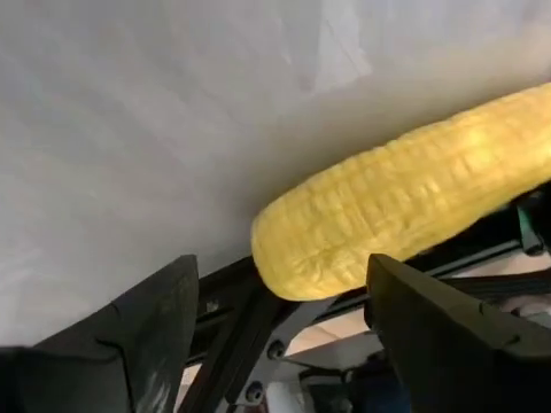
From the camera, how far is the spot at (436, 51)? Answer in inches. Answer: 4.4 inches
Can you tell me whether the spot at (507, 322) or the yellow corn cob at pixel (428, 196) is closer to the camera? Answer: the spot at (507, 322)
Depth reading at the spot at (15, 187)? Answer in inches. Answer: 5.0 inches
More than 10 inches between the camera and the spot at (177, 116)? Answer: no
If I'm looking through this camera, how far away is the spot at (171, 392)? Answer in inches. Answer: 3.3 inches
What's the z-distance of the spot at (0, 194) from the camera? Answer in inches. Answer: 5.1 inches
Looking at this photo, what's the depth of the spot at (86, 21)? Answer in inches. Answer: 3.4 inches
